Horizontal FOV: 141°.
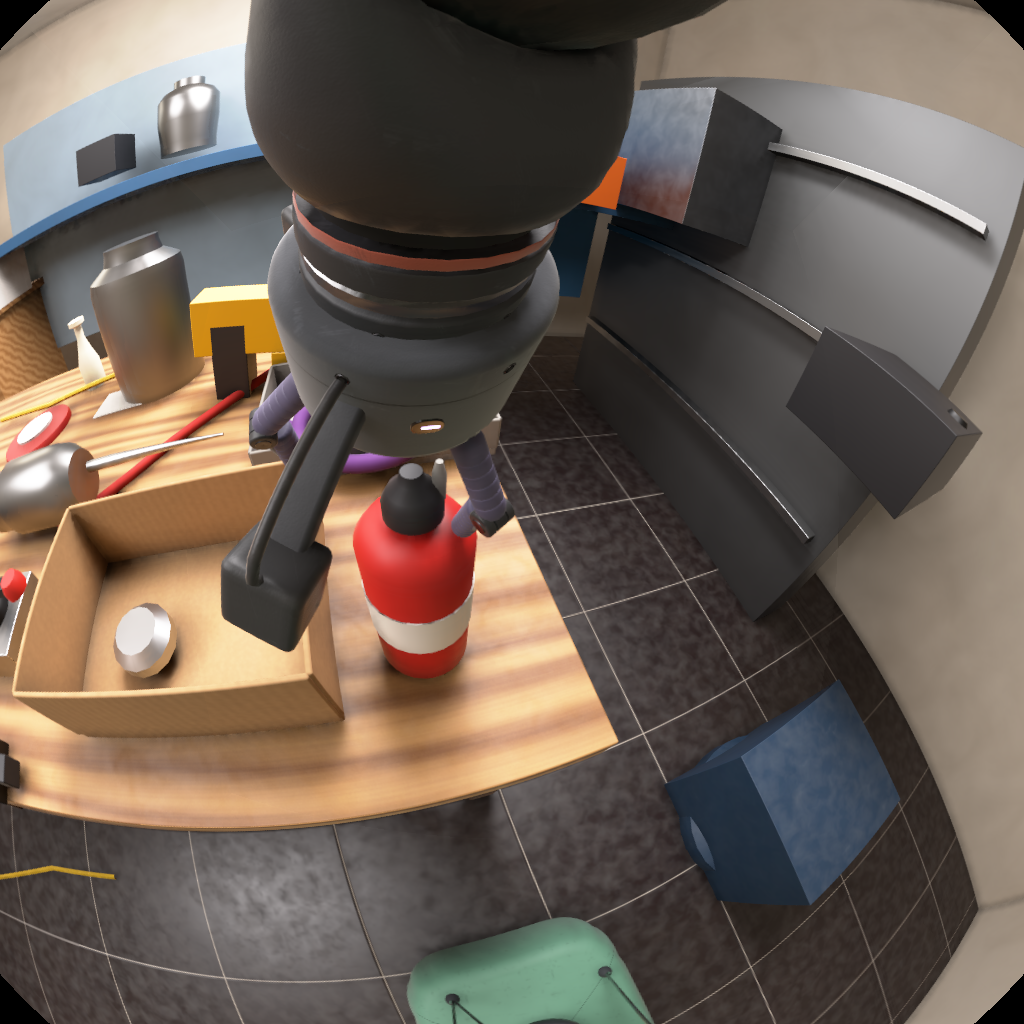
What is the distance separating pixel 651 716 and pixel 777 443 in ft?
2.98

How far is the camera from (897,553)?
1.10 m

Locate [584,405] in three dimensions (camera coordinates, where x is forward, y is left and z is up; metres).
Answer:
(2.110, -0.380, 0.558)

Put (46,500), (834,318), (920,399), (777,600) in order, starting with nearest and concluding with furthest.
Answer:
(46,500) < (920,399) < (834,318) < (777,600)

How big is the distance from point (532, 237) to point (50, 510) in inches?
24.57

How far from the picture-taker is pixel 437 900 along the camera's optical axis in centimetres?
64.2

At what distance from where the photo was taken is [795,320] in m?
0.90

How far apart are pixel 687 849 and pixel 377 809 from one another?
100.0 cm

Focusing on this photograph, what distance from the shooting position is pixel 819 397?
1.899ft

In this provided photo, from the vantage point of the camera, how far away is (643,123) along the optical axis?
865 millimetres

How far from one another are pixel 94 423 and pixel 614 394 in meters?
1.97

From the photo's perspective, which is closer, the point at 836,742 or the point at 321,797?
the point at 321,797

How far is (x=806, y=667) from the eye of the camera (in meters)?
1.17

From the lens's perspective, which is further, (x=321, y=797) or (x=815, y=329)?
(x=815, y=329)

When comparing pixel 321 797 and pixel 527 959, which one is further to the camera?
pixel 527 959

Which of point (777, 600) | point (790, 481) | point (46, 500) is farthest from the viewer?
point (777, 600)

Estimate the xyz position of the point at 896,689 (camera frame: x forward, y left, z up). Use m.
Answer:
(1.069, -1.574, -0.727)

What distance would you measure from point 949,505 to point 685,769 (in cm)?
127.5

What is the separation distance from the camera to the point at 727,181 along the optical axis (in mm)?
813

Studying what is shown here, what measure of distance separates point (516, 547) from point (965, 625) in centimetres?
168.9

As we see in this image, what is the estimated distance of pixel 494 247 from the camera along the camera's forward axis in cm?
7.5

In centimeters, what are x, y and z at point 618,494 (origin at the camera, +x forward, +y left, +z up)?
(165.8, -43.4, 7.1)

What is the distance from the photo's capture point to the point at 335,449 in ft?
0.33
